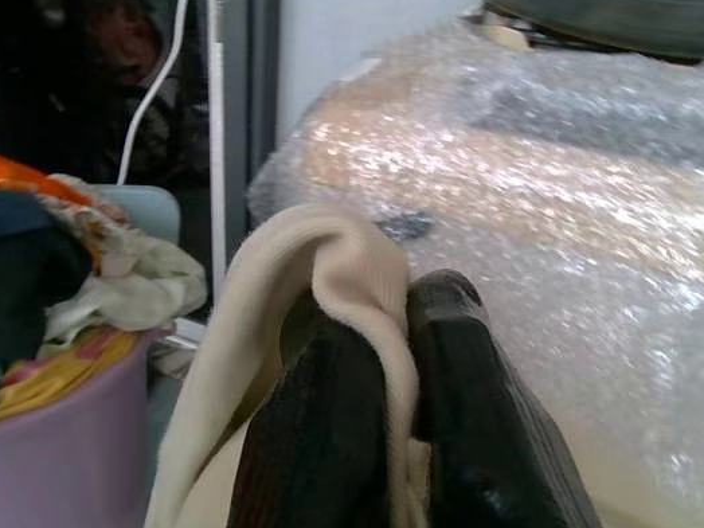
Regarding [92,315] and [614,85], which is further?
[92,315]

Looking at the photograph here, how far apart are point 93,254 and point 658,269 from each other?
0.46 m

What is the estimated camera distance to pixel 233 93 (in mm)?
926

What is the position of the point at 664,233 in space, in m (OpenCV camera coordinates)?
(0.173, -0.017, 0.304)

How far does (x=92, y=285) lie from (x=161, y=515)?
1.480ft

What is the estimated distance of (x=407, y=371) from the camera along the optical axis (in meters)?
0.07

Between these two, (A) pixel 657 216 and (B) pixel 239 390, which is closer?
(B) pixel 239 390

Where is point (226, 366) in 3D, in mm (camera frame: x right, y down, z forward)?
(-21, 17, 88)

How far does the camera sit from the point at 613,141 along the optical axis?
12.77 inches

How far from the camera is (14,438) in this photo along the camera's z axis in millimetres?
444

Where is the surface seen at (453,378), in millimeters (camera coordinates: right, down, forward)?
(12, 13, 63)

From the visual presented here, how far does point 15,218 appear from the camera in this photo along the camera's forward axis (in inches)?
17.49

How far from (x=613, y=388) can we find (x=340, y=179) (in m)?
0.22

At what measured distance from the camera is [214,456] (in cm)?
8.9

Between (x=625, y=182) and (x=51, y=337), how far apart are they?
0.44 m

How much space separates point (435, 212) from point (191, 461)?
290 millimetres

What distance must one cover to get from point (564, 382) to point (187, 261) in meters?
0.45

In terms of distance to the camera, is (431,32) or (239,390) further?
(431,32)

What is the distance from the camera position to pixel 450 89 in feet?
1.23

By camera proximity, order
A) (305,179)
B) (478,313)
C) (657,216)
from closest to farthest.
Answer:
(478,313), (657,216), (305,179)

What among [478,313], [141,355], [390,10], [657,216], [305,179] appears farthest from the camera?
[390,10]

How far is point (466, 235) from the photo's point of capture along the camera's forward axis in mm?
353

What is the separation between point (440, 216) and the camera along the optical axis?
0.36 meters
